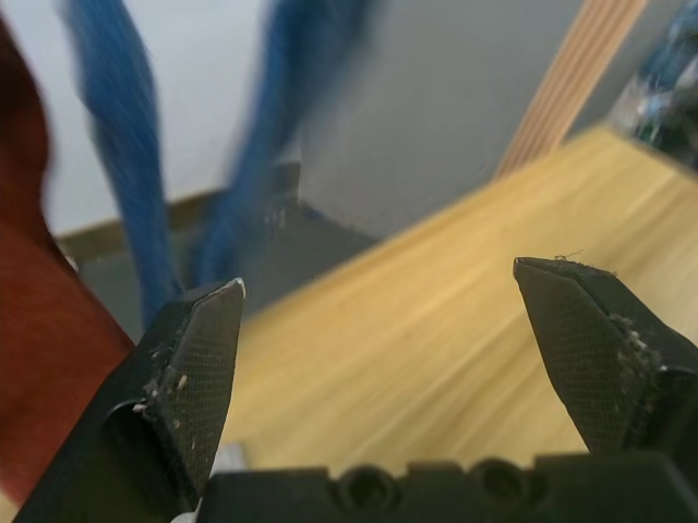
1. Say the depth of the surface at (566,45). In mm, please. A rough figure will do. Number only.
382
2. which one is more distant the surface at (476,351) or the surface at (577,211)
surface at (577,211)
3. Which sits further from the lens, the surface at (422,336) or the surface at (518,183)?
surface at (518,183)
4. How far back is the surface at (445,262) relative to the surface at (199,416), as seen by the camera, in mm? A rough figure will do. Number only.
252
5. dist the surface at (577,211) to the surface at (199,416), in mm? A rough figure will do. Number only.
400
6. Any idea how far the surface at (518,183) is from the surface at (476,351), in mm? A rough figure will do. Number only.
194
